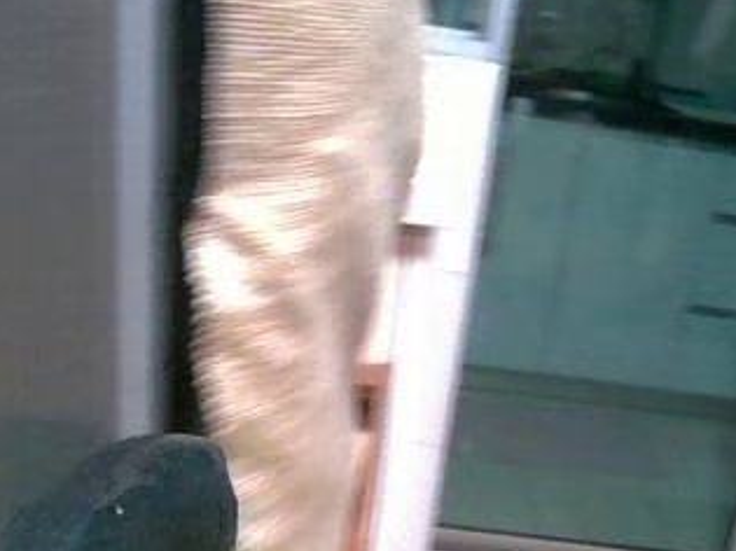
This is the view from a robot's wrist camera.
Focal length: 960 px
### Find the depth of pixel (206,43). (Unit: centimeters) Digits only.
21.5

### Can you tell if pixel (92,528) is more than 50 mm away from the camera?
Yes.

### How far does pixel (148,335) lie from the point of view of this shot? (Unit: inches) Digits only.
9.0

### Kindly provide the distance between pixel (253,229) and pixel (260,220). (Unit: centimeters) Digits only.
0.3

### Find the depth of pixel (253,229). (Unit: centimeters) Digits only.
23.1

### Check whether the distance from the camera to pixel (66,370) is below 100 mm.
No.

